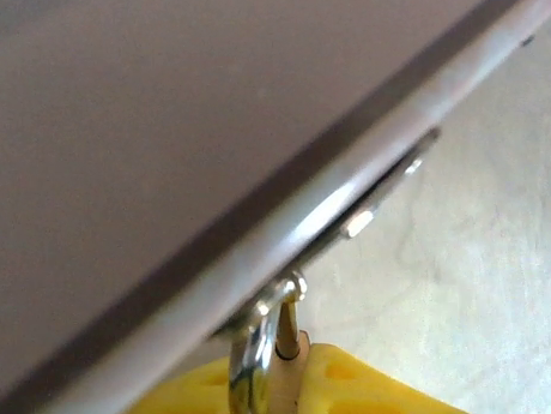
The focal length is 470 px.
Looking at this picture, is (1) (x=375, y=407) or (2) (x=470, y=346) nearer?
(1) (x=375, y=407)

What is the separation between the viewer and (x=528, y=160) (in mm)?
151

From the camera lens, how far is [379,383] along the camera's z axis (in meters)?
0.077

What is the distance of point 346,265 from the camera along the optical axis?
0.126 meters

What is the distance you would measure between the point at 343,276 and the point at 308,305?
12mm

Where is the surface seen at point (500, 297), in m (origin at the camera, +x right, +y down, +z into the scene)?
(0.068, 0.027, 0.142)

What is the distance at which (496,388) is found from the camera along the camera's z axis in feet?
0.453

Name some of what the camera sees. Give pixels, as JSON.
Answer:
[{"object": "padlock", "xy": [248, 393]}]

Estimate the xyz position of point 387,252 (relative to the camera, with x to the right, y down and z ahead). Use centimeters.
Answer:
(3.1, 1.3, 13.1)

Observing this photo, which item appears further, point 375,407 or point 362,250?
point 362,250

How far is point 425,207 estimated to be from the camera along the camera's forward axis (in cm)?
13.6

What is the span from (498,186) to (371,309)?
0.058m

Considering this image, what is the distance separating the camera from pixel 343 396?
7.2 cm

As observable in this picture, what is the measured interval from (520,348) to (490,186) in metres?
0.050

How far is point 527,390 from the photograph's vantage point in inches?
5.57

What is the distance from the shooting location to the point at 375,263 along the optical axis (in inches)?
5.07

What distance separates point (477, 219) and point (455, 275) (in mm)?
19
